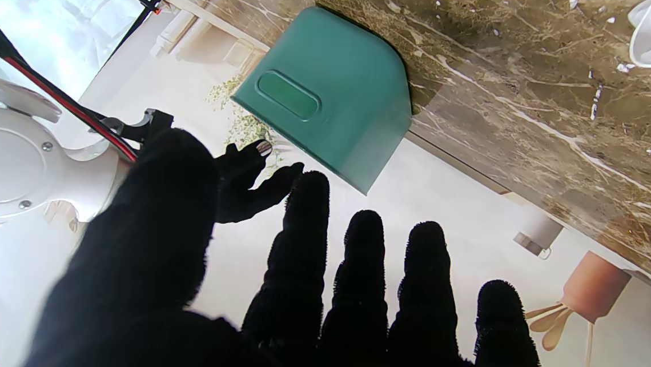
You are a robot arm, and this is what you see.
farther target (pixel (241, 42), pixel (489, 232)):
pixel (241, 42)
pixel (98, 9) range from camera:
1.991 m
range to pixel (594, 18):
0.160 m
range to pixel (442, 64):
0.300 m
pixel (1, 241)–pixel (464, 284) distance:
1.402 m
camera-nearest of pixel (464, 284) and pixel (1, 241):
pixel (464, 284)
